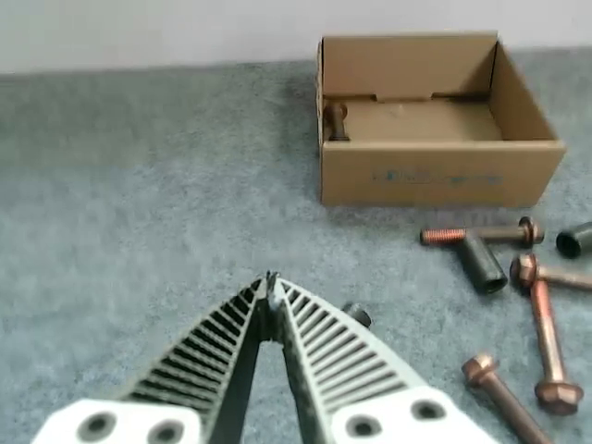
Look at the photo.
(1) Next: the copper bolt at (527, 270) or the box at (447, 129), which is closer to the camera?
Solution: copper bolt
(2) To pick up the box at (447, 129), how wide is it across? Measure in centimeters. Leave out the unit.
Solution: 16.6
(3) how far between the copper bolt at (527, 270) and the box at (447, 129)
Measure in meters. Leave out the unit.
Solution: 0.154
